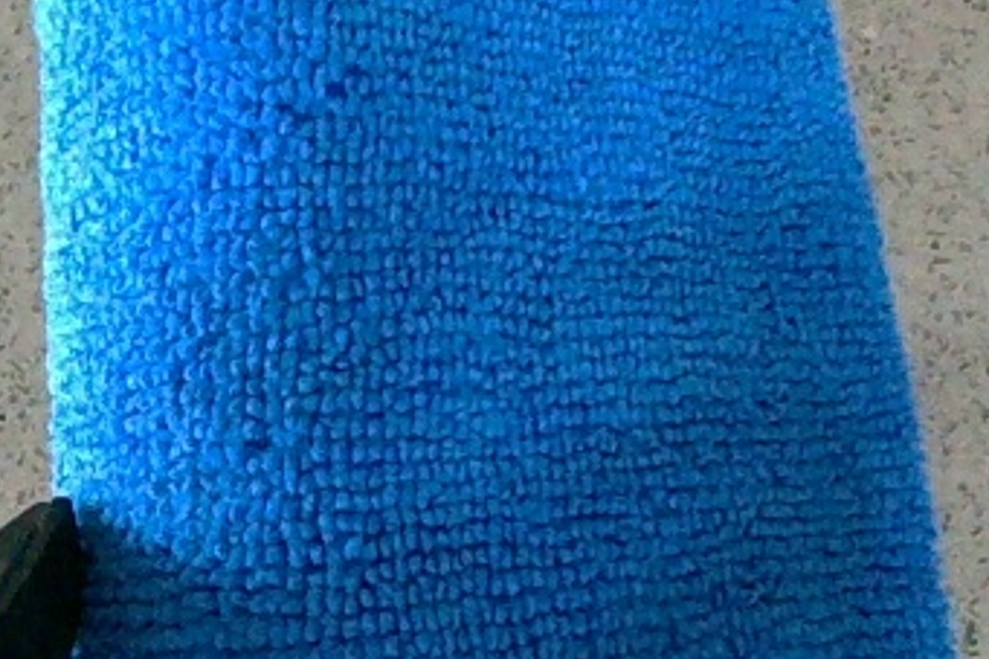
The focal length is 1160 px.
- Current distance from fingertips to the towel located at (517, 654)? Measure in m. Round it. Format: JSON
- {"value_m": 0.01}
